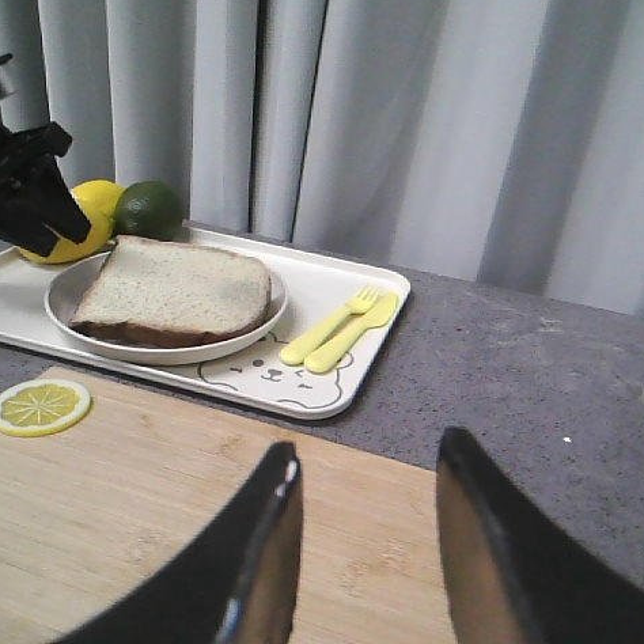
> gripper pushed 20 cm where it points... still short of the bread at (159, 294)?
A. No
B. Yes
B
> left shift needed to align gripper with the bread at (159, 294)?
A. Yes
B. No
A
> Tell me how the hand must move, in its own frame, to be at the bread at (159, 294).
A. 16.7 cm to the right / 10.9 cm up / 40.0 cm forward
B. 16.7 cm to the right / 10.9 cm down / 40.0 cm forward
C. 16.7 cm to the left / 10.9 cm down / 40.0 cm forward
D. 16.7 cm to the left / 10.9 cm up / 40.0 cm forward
C
